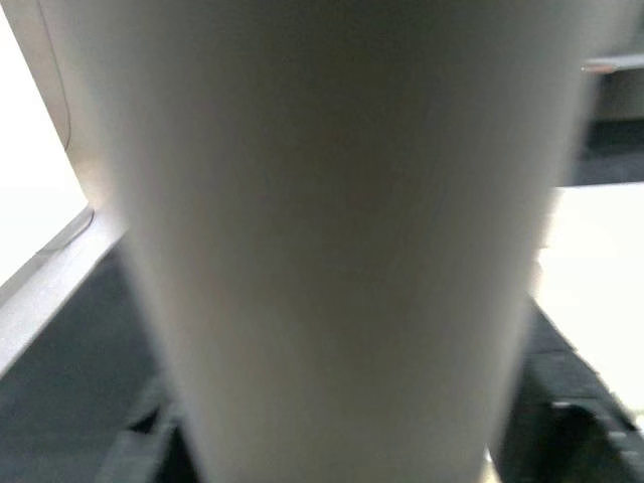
Q: How far away does point [511, 116] sit from the point where this was shot (inches)? Return JSON.
A: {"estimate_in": 1.7}
Q: Estimate the camera's range to point [479, 279]. (Unit: inches) Return JSON.
A: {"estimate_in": 2.1}
Q: I need to know if point [39, 390] is closer than 18 inches to the camera. Return JSON.
A: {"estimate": true}
Q: Has point [50, 398] got more than 5.2 inches of space between it and the camera? Return JSON.
A: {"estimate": true}
Q: Depth check: is point [120, 110] in front of point [31, 366] from the camera's point of view? Return JSON.
A: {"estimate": true}
Q: How far is point [511, 116] from point [50, 398] (inches)? Return JSON.
A: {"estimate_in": 13.5}
Q: For the log: distance between point [504, 271] and point [120, 110] (inches)? Return JSON.
A: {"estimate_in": 2.0}
Q: How far into the scene is point [504, 271], counting from the camera (inches)? Return JSON.
A: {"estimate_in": 2.1}
